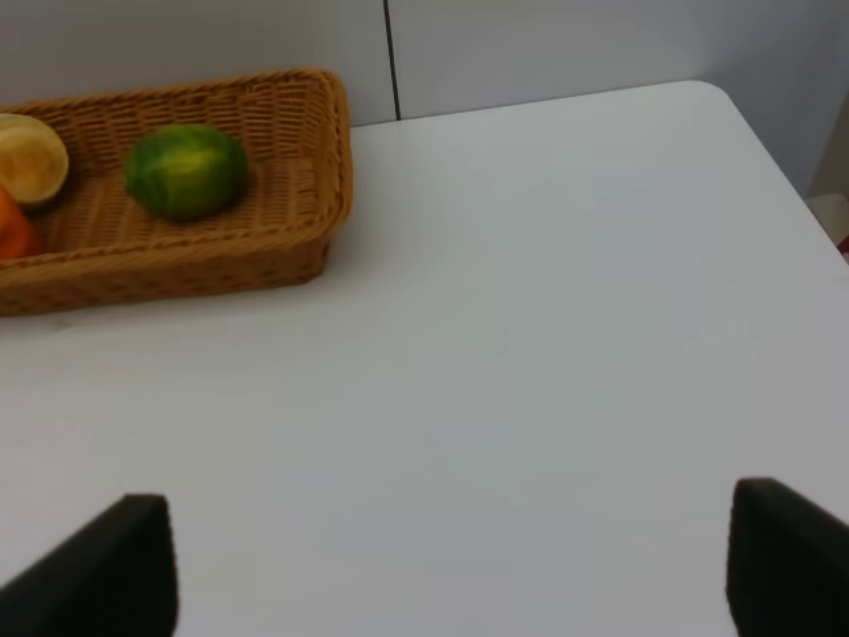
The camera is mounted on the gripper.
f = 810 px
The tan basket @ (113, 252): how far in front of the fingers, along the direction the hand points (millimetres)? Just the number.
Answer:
379
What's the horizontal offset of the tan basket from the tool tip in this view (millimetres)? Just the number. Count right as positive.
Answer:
-182
